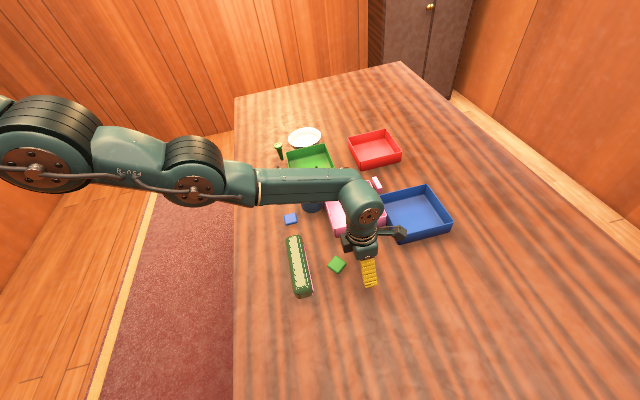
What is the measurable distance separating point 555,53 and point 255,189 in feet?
7.448

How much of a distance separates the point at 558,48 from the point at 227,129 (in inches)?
107.00

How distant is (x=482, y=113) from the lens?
2437 millimetres

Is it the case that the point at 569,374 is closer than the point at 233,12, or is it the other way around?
the point at 569,374

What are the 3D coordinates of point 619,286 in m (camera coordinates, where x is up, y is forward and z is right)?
(-0.199, 0.610, 0.688)

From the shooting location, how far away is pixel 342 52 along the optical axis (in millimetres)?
2474

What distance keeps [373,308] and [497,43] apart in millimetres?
2486

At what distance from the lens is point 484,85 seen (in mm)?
2368

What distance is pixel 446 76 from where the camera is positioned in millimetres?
2459

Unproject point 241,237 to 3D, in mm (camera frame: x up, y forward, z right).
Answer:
(-119, 840, -248)

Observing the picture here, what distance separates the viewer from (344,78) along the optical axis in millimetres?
1509

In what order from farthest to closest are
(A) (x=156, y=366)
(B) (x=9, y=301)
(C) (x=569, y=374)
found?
(B) (x=9, y=301) > (A) (x=156, y=366) > (C) (x=569, y=374)

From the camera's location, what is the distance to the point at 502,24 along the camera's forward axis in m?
2.042

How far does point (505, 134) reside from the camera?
7.221 ft

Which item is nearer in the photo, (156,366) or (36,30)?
(156,366)

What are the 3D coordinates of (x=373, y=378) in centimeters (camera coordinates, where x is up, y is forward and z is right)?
(-37.1, 55.1, 11.1)

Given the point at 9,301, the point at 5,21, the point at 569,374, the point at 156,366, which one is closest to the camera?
the point at 569,374

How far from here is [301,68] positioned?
2.496m

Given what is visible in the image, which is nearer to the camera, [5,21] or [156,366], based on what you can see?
[156,366]

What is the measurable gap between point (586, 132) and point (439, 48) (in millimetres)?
1239

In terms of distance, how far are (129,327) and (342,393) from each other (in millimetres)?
1476

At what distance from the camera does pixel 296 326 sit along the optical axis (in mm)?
639

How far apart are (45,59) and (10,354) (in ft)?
6.754
